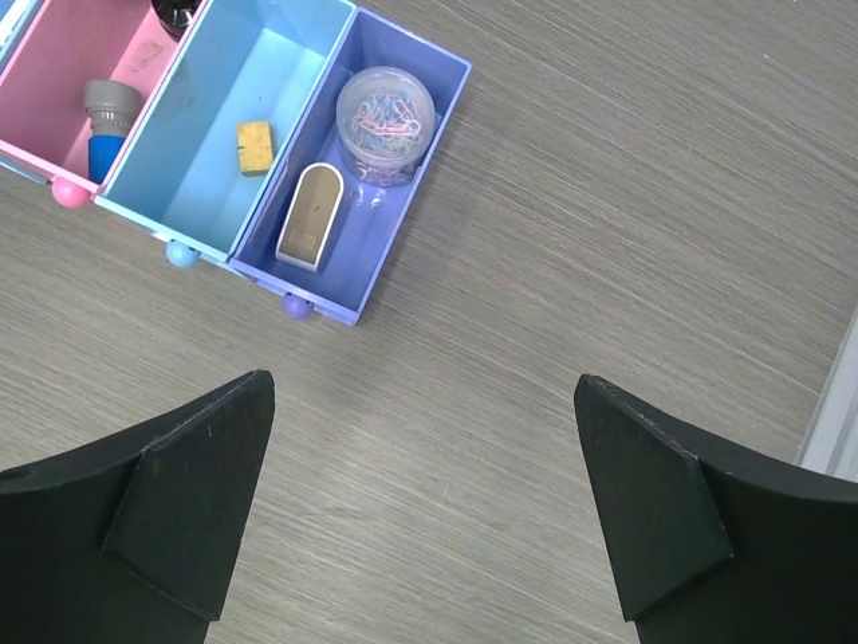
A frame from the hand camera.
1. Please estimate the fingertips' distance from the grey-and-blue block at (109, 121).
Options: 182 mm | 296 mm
296 mm
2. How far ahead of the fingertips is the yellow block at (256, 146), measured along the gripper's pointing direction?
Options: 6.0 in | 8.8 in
8.8 in
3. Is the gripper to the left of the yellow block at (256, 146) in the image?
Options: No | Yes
No
